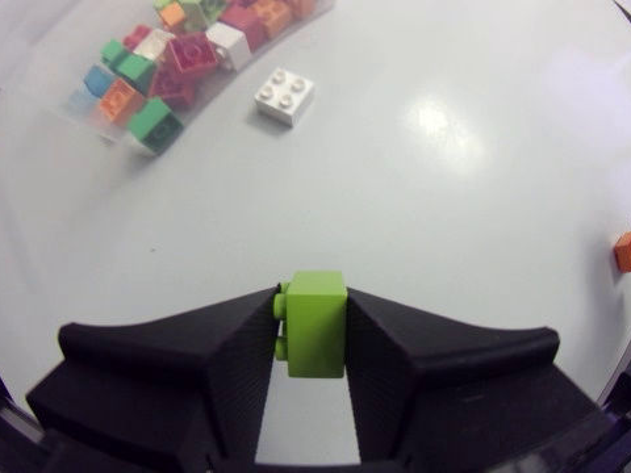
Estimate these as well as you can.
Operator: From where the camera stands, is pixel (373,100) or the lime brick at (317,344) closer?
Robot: The lime brick at (317,344).
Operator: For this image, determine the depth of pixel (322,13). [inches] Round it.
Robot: About 9 in.
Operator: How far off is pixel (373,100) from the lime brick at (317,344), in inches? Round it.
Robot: About 7 in.
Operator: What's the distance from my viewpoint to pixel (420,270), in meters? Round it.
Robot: About 0.19 m.
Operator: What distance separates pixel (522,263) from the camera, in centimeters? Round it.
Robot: About 19 cm.
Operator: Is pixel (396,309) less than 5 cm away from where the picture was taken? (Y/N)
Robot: N.
